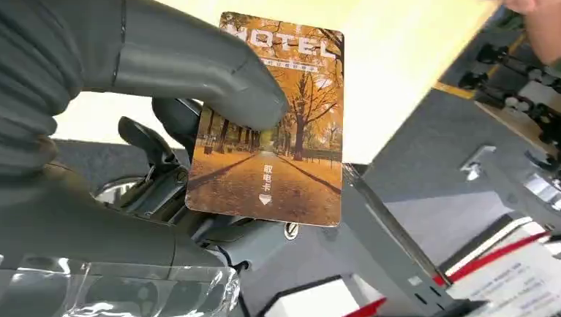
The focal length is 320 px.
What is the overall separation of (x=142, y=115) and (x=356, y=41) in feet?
0.823

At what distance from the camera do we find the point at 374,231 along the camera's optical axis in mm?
1318

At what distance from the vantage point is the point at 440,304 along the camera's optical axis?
3.442 ft

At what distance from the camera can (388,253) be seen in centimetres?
123.3

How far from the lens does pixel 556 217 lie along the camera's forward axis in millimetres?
2394

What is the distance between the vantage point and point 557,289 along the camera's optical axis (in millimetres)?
4427

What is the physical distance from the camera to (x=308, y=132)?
0.388 feet

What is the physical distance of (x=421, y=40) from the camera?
1.411ft

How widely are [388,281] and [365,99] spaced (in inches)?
35.78

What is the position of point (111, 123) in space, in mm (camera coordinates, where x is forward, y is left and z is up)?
(308, 167, 34)

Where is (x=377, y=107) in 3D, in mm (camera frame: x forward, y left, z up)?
(489, -148, 78)

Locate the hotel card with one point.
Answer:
[276,157]

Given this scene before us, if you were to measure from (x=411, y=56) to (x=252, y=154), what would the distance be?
40.7cm

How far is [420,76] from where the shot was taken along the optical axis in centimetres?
48.9

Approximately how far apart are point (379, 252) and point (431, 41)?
0.967m
